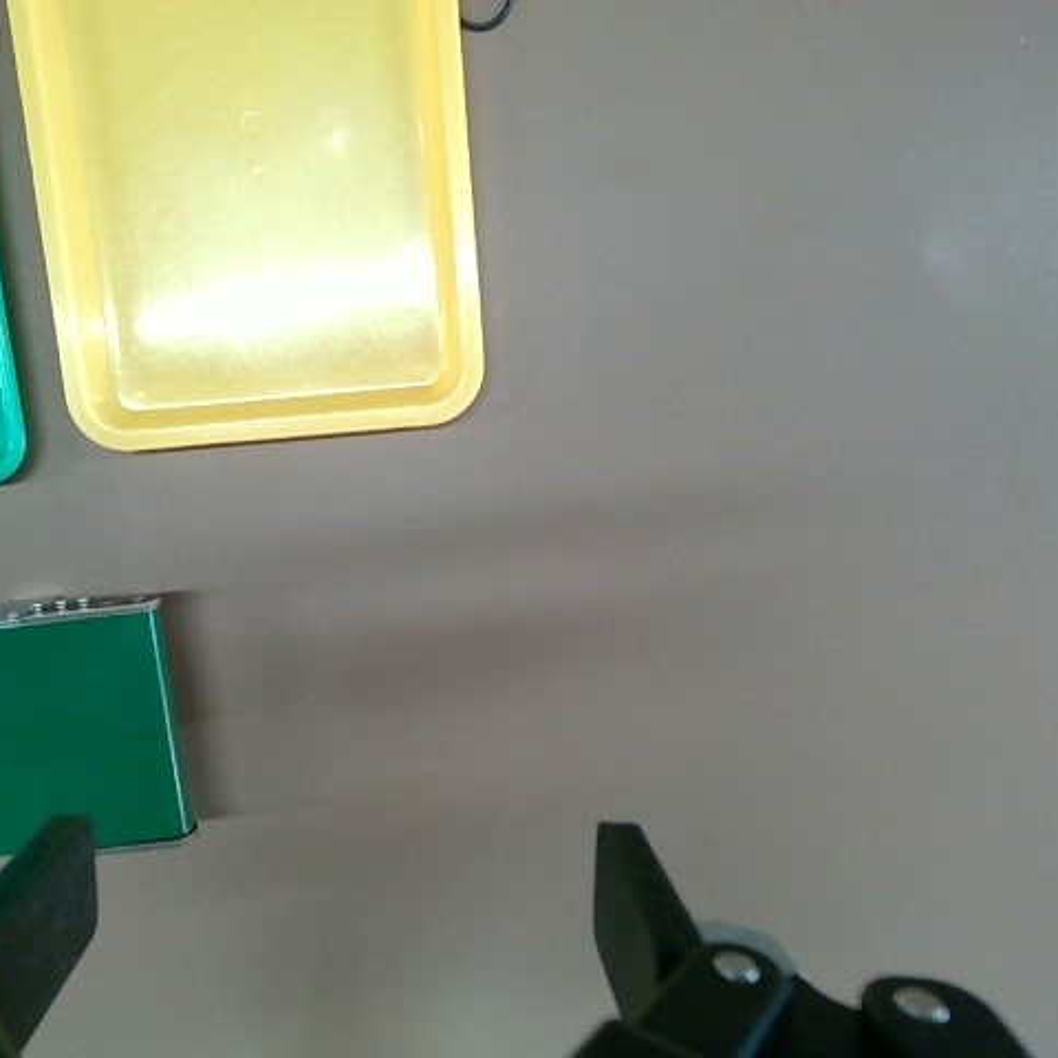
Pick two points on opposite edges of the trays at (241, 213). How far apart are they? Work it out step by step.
Actual size ≈ 26.5 cm
Endpoints: (42, 229), (473, 195)
Size in pixels = sqrt((473 - 42)^2 + (229 - 195)^2) = 432 px
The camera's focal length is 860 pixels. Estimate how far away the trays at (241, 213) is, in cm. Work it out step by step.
Depth = focal length * actual size / size in pixels = 860 * 26.5 / 432 = 52.8 cm
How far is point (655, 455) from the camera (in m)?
0.575
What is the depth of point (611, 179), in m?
0.546
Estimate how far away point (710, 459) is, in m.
0.576
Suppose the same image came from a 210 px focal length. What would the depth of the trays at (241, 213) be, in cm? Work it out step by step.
Depth = focal length * actual size / size in pixels = 210 * 26.5 / 432 = 12.9 cm
